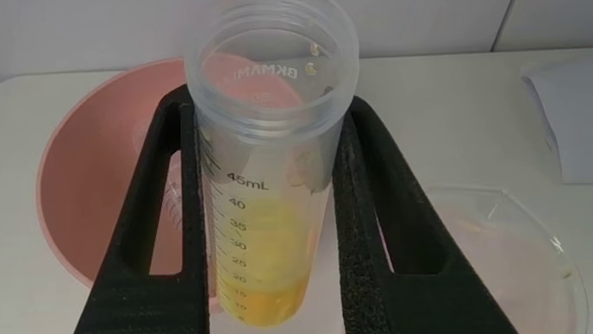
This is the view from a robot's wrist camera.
[INFO] pixel (247, 278) camera range: 14 centimeters
[INFO] distance from camera to pixel (423, 211): 9 centimeters
[INFO] range to pixel (556, 163): 37 centimeters
[INFO] 3D dist pixel (247, 278) to pixel (580, 91): 33 centimeters
[INFO] pixel (264, 294) depth: 15 centimeters
[INFO] front-most of pixel (580, 91), pixel (585, 260): Pixel (585, 260)
[INFO] distance from camera to pixel (65, 82): 40 centimeters
